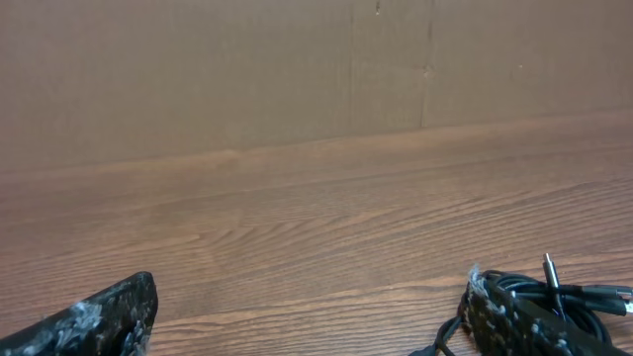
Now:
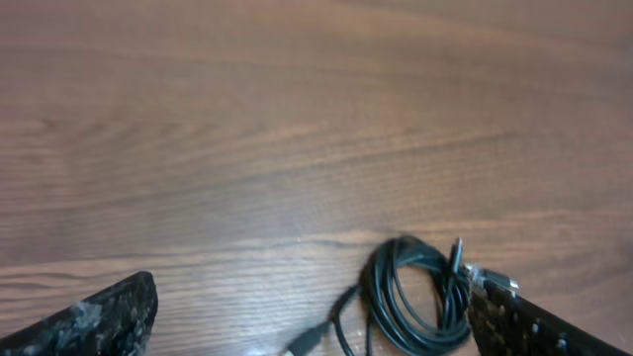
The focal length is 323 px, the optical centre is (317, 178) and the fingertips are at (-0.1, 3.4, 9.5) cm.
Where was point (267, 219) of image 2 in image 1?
[359, 274]
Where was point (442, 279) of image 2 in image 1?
[549, 301]
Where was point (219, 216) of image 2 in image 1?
[319, 276]
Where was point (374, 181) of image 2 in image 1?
[451, 238]
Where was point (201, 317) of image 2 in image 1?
[313, 351]
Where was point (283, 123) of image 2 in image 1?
[361, 210]
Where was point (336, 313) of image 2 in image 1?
[441, 340]
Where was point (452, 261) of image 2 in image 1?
[549, 279]
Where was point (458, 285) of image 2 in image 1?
[573, 307]
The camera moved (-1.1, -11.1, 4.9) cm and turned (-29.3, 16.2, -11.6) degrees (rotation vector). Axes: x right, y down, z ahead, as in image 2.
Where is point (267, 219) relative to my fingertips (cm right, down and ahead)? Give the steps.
Same point in image 1: (359, 274)
Lens distortion: small
Without the rotation = (359, 274) rotated by (29.3, -16.2, 11.6) degrees = (263, 102)
Shift in y = 102 - 219 = -117 px
Pixels from centre = 102 - 178 = -76 px
Depth = (focal length * move down - pixels from centre * move ahead) / shift = (323 * (-11.1) - (-76) * 4.9) / (-117) = (-3585.3 - (-372.4)) / (-117) = -3212.9 / (-117) = 27.5 cm
Right of the camera = (x - centre x) * depth / focal length = (267 - 317) * 27.5 / 323 = -4.3 cm
Down from the camera = (y - centre y) * depth / focal length = (219 - 178) * 27.5 / 323 = 3.5 cm
From the fingertips = (right, down, depth) - fingertips = (-4.3, 3.5, 27.5) - (-0.1, 3.4, 9.5) = (-4.2, 0.1, 18.0) cm
Is that point where the fingertips would close? no
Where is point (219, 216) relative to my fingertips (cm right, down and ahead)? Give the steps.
Same point in image 1: (319, 276)
Lens distortion: small
Without the rotation = (319, 276) rotated by (29.3, -16.2, 11.6) degrees = (221, 96)
Shift in y = 96 - 216 = -120 px
Pixels from centre = 96 - 178 = -82 px
Depth = (focal length * move down - pixels from centre * move ahead) / shift = (323 * (-11.1) - (-82) * 4.9) / (-120) = (-3585.3 - (-401.8)) / (-120) = -3183.5 / (-120) = 26.5 cm
Right of the camera = (x - centre x) * depth / focal length = (219 - 317) * 26.5 / 323 = -8.0 cm
Down from the camera = (y - centre y) * depth / focal length = (216 - 178) * 26.5 / 323 = 3.1 cm
From the fingertips = (right, down, depth) - fingertips = (-8.0, 3.1, 26.5) - (-0.1, 3.4, 9.5) = (-7.9, -0.3, 17.0) cm
Is that point where the fingertips would close? no
